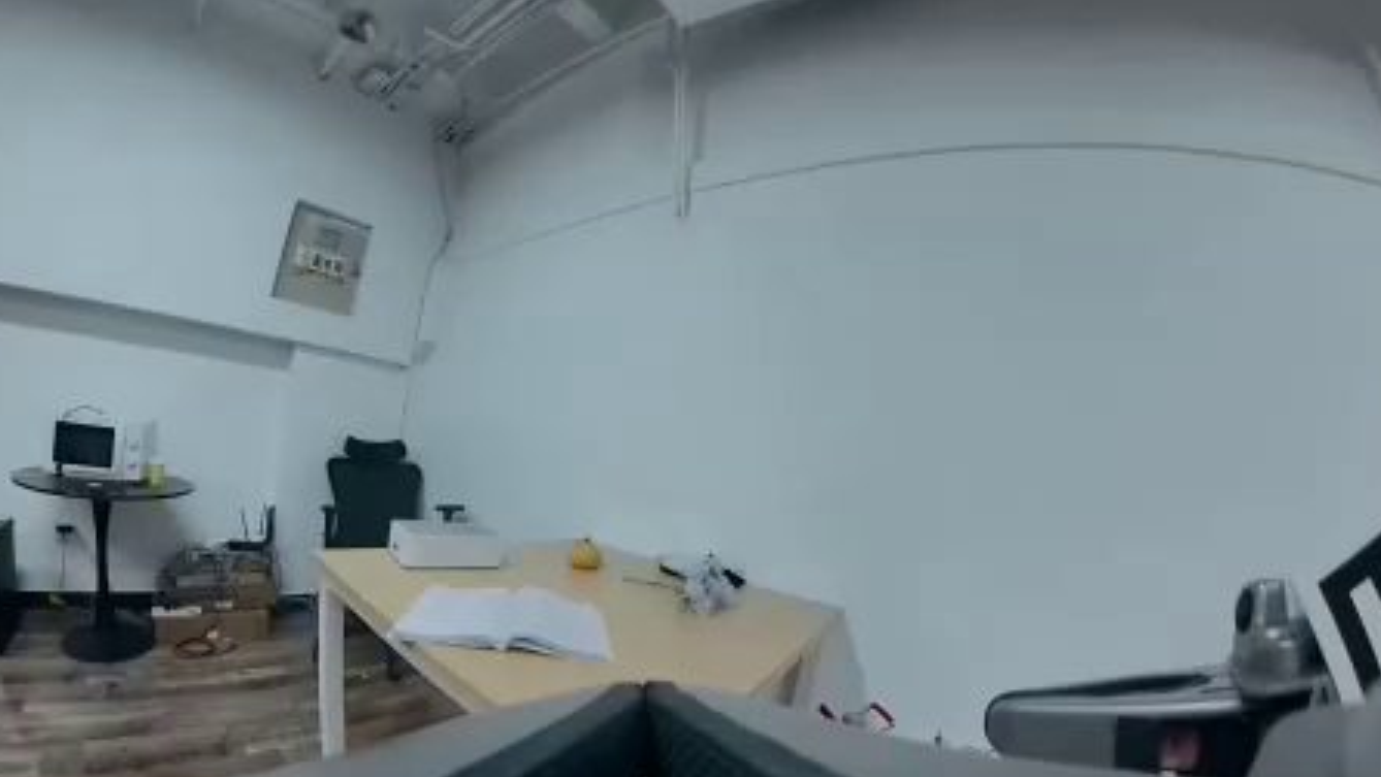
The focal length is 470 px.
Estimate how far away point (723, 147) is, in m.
1.566
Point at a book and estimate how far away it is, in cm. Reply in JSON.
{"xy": [512, 626], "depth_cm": 75.0}
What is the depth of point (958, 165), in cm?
106.8
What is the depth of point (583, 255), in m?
1.940
